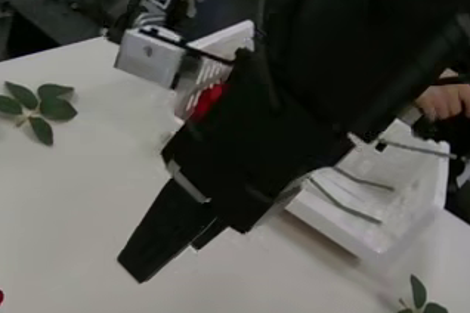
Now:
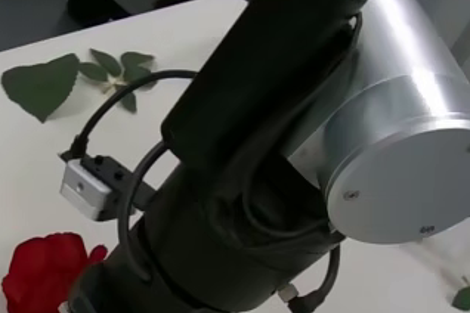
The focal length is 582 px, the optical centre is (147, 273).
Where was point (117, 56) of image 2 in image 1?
[34, 89]
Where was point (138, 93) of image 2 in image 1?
[54, 125]
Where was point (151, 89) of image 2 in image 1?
[69, 121]
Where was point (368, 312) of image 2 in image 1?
out of view
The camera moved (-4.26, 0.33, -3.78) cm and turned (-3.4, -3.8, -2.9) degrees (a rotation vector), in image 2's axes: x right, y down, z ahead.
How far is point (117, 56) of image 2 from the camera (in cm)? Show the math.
Match in image 1: (34, 89)
Lens distortion: small
Without the rotation = (34, 89) rotated by (3.4, 3.8, 2.9) degrees = (82, 48)
Disparity in x = 82 − 117 = -35 px
Pixels from centre = 82 − 147 = -65 px
Depth = (focal length × move right − pixels from centre × move ahead) ÷ disparity = (582 × (-4.26) − (-65) × (-3.78)) ÷ (-35) = (-2479.32 − 245.7) ÷ (-35) = -2725.02 ÷ (-35) = 77.9 cm
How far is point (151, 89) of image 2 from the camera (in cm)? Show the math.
Match in image 1: (69, 121)
Lens distortion: small
Without the rotation = (69, 121) rotated by (3.4, 3.8, 2.9) degrees = (116, 82)
Disparity in x = 116 − 151 = -35 px
Pixels from centre = 116 − 147 = -31 px
Depth = (focal length × move right − pixels from centre × move ahead) ÷ disparity = (582 × (-4.26) − (-31) × (-3.78)) ÷ (-35) = (-2479.32 − 117.18) ÷ (-35) = -2596.5 ÷ (-35) = 74.2 cm
